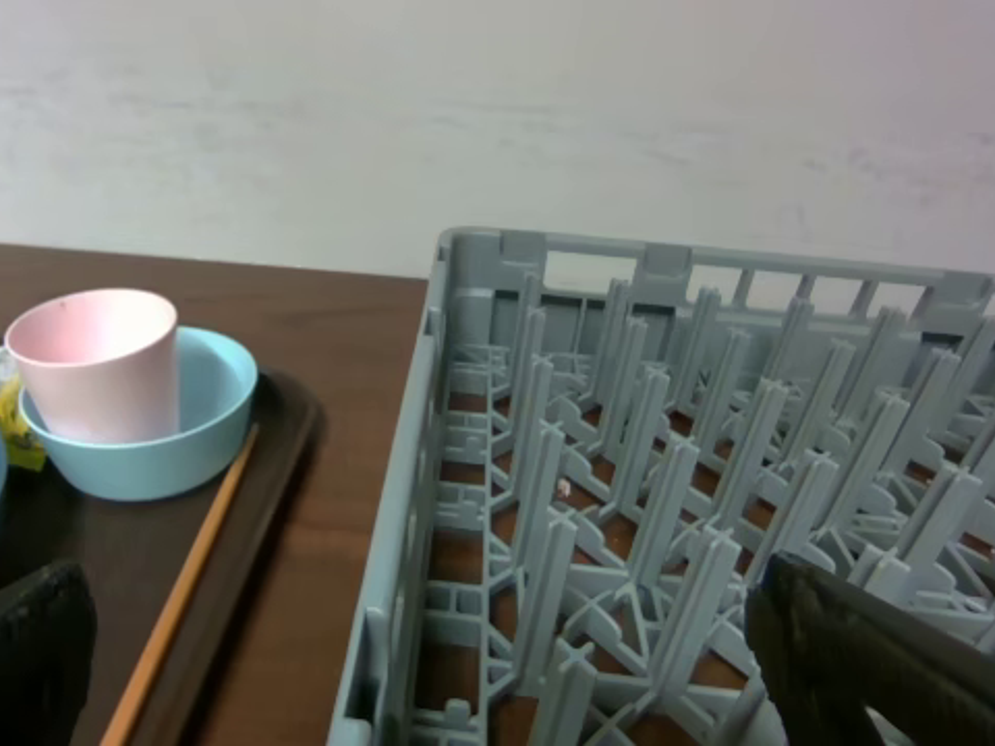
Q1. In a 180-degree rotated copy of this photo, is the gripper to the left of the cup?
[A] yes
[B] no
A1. [A]

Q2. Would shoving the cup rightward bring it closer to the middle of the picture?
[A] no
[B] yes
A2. [B]

